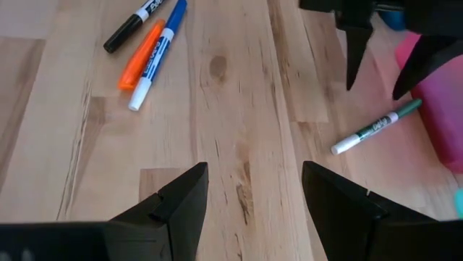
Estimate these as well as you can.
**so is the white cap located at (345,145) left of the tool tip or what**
no

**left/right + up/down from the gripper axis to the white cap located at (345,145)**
9.2 centimetres to the right / 3.6 centimetres down

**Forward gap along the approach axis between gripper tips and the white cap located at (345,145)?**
approximately 10.6 centimetres

